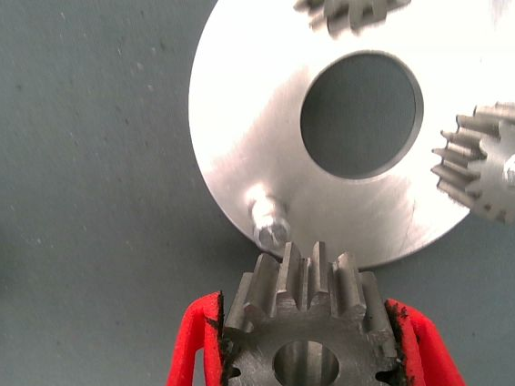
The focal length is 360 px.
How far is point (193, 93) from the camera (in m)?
0.136
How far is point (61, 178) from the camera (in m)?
0.151
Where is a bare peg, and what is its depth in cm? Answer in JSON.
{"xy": [269, 218], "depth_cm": 14.7}
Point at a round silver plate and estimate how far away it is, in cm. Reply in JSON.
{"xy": [252, 118], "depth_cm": 14.1}
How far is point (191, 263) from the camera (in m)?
0.172
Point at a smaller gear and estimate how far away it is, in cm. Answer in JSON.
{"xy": [305, 362], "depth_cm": 8.9}
